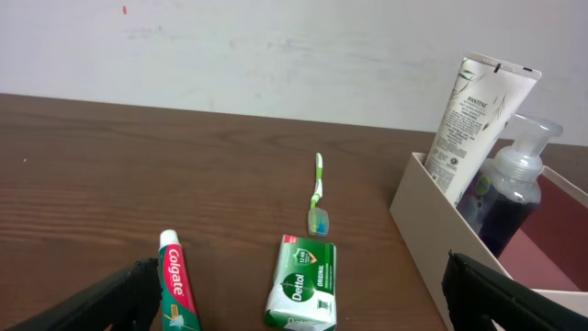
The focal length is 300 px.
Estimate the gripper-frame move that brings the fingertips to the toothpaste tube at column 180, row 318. left: 8.9 cm; down: 13.3 cm; forward: 8.2 cm
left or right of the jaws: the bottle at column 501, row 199 right
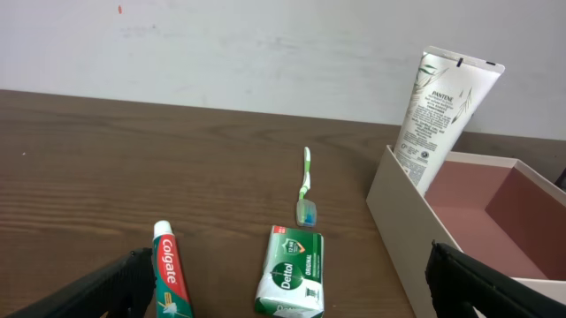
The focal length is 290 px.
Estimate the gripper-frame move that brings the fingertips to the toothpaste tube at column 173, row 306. left: 8.9 cm; down: 13.3 cm; forward: 8.2 cm
